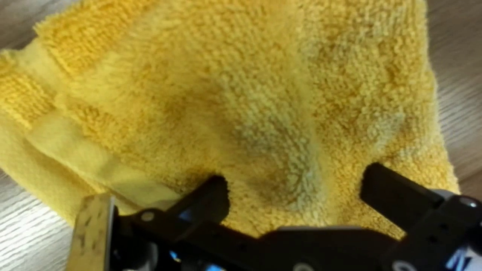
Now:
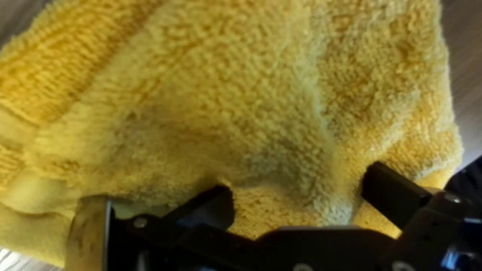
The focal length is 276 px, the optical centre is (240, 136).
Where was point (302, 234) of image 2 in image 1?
on the gripper
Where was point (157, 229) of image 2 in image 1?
on the gripper
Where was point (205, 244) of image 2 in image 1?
on the gripper
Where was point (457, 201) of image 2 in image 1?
on the gripper
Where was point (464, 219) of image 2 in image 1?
on the gripper
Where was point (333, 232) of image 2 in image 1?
on the gripper
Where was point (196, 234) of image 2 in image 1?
on the gripper
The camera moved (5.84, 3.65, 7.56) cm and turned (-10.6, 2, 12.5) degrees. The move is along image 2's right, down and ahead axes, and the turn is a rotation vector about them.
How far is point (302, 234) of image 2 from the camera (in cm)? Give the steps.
In image 1: it moves with the camera, so can't triangulate
Depth by eye ≈ 8.9 cm
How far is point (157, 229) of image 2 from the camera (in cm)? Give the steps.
In image 1: it moves with the camera, so can't triangulate
Depth by eye ≈ 9.4 cm
